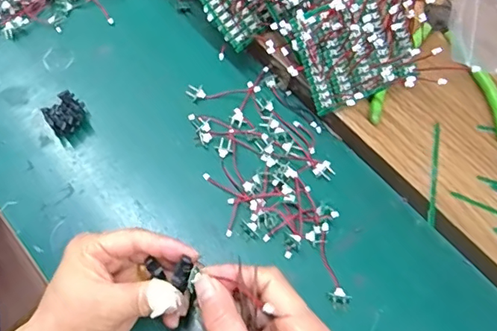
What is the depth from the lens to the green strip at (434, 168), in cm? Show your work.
Edges: (436, 123), (430, 225)
Actual size across the view ~ 7.9 cm
Size in the image = sqrt((436 - 430)**2 + (225 - 123)**2) = 102 px
Focal length ~ 500 px
Distance = focal length * actual size / size in the image = 500 * 7.9 / 102 = 38.7 cm
